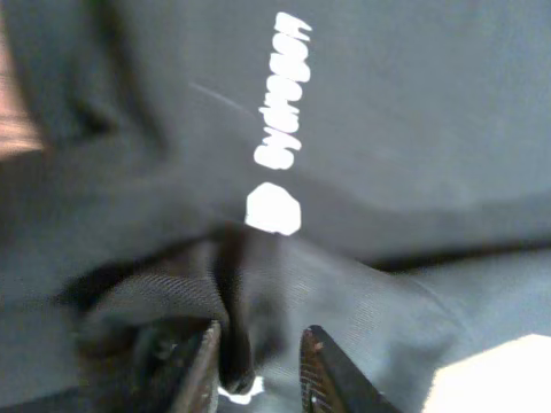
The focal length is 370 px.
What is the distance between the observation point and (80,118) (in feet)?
0.420

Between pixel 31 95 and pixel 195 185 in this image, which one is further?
pixel 195 185

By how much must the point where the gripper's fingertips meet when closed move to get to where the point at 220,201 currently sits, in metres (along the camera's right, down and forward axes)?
(-0.020, -0.036, 0.067)

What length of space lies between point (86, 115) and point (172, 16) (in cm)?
4.8

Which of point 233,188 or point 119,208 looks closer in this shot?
point 119,208

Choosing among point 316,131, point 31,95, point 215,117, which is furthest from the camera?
point 316,131

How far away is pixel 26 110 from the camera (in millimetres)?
120

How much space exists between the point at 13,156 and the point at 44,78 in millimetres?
28

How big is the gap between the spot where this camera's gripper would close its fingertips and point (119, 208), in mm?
78

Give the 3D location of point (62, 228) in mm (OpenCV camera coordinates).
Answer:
(-76, 8, 130)

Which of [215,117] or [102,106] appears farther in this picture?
[215,117]

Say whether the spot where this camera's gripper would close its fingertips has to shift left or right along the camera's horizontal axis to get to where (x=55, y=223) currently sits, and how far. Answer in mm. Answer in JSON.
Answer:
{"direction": "left", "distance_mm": 73}

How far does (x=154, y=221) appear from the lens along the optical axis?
14.7 centimetres

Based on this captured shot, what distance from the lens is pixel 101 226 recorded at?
0.137 metres

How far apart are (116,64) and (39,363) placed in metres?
0.111

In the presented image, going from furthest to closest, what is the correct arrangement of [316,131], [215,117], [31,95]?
[316,131], [215,117], [31,95]

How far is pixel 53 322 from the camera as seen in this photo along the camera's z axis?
0.430ft

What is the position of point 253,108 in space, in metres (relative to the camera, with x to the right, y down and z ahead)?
(-0.010, -0.043, 0.163)

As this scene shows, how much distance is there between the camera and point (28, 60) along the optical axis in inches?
4.65

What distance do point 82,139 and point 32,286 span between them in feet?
0.178

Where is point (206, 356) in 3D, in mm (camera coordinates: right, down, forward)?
(-14, 30, 74)

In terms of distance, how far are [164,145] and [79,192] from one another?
0.117 feet

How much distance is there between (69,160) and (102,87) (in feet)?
0.092

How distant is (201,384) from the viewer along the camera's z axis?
0.071 metres

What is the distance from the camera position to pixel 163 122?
0.143 metres

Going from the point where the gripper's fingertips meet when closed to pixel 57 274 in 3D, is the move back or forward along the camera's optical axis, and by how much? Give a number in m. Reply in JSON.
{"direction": "forward", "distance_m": 0.035}

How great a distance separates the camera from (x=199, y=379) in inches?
2.66
